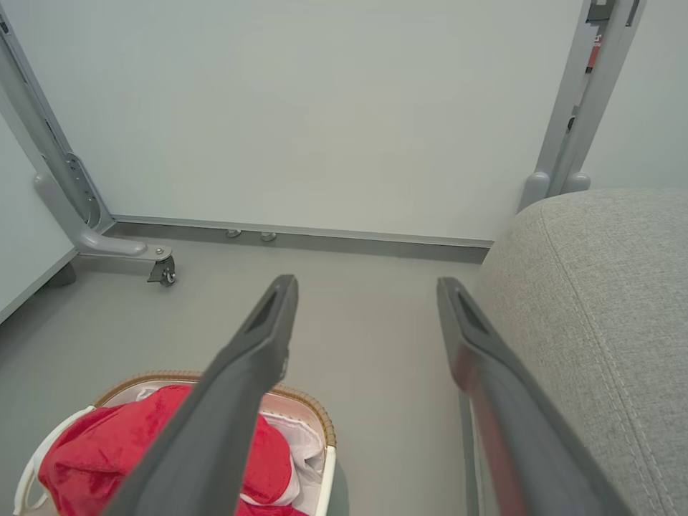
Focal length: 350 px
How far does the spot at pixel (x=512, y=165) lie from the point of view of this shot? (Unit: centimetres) Approximately 62.3 centimetres
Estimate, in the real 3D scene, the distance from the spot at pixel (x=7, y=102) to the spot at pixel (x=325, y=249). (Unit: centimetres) Approximately 65.3 centimetres
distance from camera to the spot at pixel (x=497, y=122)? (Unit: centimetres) Approximately 58.1 centimetres
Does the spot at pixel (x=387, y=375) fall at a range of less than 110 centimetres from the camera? Yes
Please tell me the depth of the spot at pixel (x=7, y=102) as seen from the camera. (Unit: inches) Approximately 23.6 inches
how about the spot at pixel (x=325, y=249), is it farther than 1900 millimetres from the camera No
